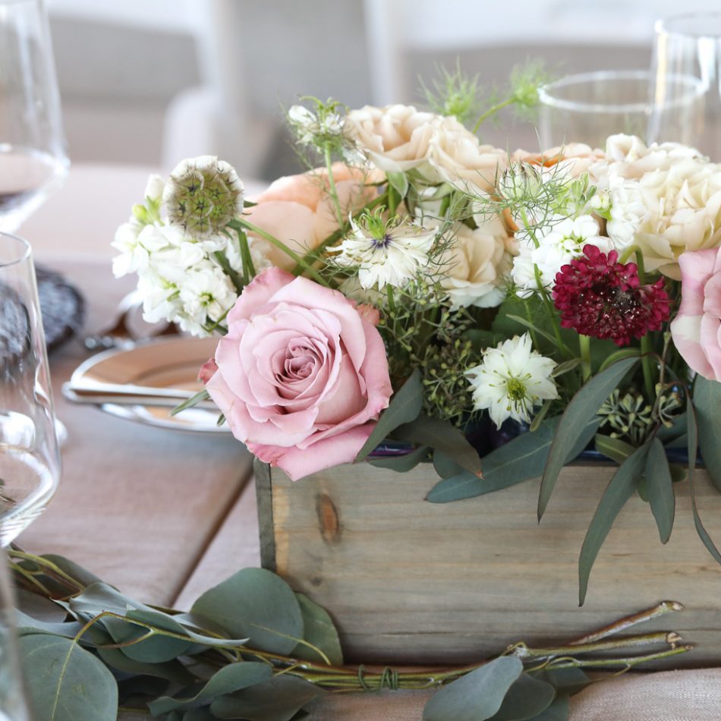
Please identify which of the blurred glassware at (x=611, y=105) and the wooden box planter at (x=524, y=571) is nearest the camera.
the wooden box planter
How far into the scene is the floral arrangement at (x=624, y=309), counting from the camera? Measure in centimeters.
about 74.1 cm
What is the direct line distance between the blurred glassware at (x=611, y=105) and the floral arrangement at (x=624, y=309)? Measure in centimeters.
about 38.3 cm
